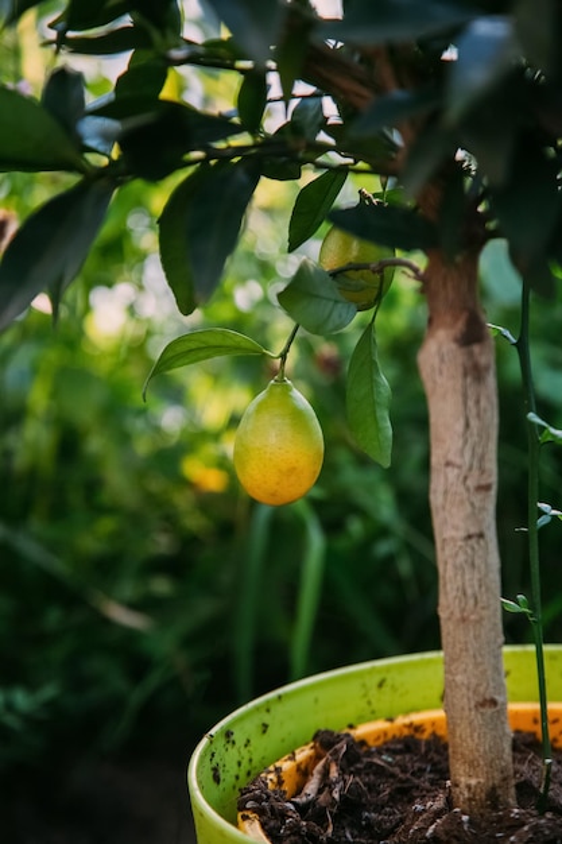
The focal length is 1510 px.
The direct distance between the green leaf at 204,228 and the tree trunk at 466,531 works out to 8 inches.
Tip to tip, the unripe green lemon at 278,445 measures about 2 inches.
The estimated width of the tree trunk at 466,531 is 1 inch.
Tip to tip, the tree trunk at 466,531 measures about 10 inches.
